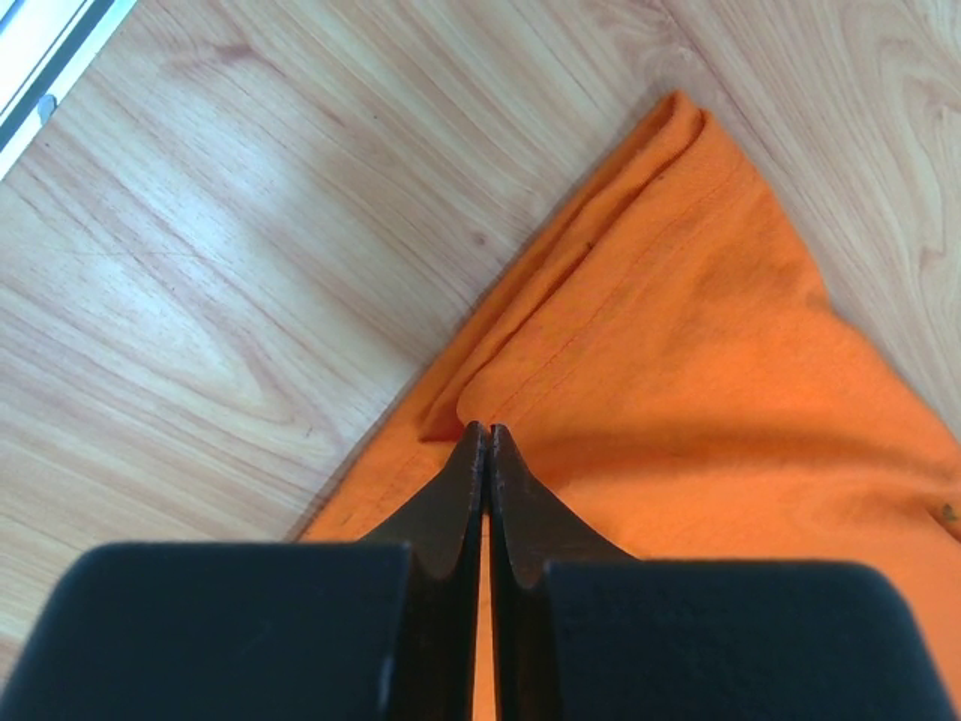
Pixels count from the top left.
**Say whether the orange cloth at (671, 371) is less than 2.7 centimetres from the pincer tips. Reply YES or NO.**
NO.

